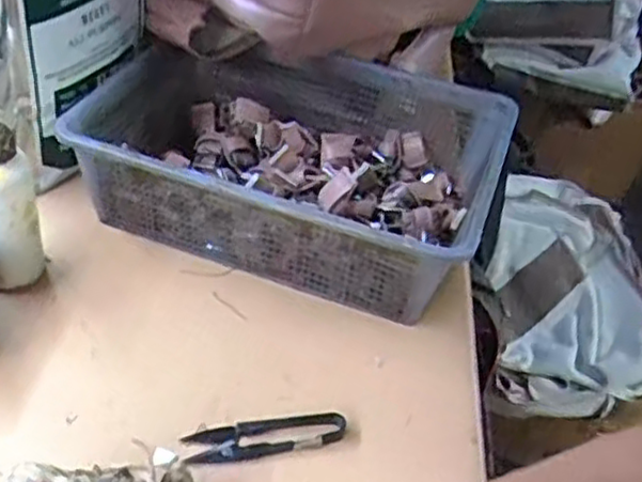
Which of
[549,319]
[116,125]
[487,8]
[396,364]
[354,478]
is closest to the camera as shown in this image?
[354,478]

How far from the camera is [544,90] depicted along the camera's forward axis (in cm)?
176.8

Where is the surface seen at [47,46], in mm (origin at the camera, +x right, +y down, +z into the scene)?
(-200, -143, 549)

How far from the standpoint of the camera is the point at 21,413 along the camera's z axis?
447 mm

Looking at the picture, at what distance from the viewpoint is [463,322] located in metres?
0.544

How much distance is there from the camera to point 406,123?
672 millimetres

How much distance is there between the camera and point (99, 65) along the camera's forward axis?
60.5 cm

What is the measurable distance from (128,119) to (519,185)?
78.6 centimetres

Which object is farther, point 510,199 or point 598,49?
point 598,49

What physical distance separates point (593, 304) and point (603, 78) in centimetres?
74.6

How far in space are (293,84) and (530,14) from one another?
1.205 metres

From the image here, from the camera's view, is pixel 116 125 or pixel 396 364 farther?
pixel 116 125

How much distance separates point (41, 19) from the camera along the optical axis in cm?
53.5

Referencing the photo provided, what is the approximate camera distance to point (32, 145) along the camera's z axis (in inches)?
22.92

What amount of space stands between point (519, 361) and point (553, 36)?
37.73 inches

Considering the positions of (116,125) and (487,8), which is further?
(487,8)

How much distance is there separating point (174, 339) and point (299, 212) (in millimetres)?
124

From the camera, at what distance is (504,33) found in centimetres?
172.1

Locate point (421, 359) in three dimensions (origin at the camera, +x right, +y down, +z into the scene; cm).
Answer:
(6.7, 8.0, 52.0)

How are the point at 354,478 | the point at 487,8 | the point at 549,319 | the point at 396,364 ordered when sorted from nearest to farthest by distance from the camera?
the point at 354,478 < the point at 396,364 < the point at 549,319 < the point at 487,8

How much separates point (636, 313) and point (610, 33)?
2.994ft

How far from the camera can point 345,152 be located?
60.9cm

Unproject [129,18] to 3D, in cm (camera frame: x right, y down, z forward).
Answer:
(-16.0, -18.6, 63.2)
